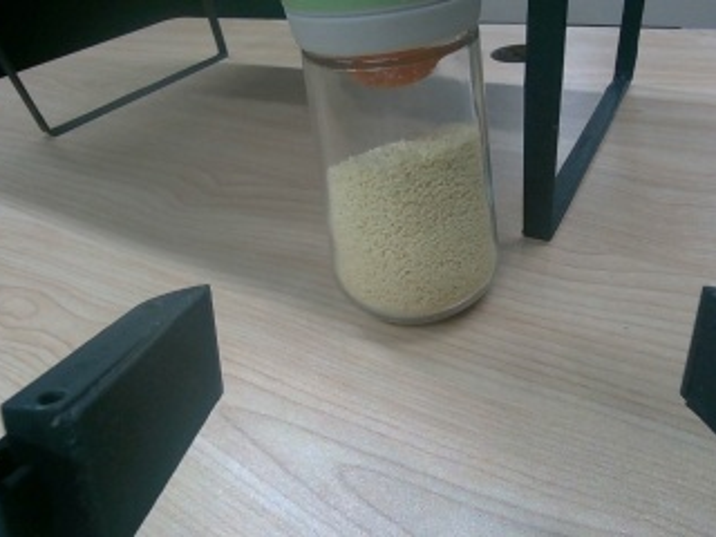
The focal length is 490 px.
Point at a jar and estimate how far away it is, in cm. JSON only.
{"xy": [394, 83], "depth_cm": 13.0}
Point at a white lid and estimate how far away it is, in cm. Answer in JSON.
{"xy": [332, 34], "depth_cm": 12.1}
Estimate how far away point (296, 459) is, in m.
0.149
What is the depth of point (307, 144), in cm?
31.9
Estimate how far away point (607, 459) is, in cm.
13.9
